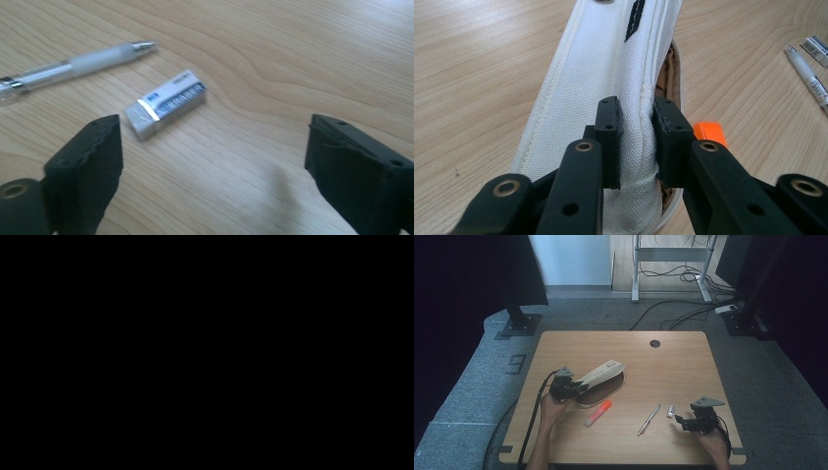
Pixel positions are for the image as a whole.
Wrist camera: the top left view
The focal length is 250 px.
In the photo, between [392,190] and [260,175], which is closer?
[392,190]

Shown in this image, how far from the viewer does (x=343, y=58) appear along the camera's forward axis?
158 millimetres

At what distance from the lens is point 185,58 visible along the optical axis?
0.161 m

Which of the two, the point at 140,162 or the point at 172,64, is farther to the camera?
the point at 172,64

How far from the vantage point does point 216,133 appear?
0.136 m

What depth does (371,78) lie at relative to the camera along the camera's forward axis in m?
0.151

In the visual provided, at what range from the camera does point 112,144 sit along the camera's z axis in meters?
0.083

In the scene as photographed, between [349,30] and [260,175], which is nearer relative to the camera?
[260,175]

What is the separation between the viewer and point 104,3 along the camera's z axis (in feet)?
0.616

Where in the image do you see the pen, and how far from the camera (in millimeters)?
(44,73), 146 millimeters

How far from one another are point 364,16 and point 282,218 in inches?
5.73

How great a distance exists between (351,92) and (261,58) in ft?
0.178

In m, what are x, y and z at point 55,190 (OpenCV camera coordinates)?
(-0.038, 0.018, 0.061)

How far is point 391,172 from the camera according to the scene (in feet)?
0.210

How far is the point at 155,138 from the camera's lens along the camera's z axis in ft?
0.443

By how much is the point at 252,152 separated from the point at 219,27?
9.1 centimetres

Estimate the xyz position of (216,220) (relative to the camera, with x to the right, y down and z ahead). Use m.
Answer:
(0.004, 0.047, 0.117)

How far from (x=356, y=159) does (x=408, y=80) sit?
112 millimetres
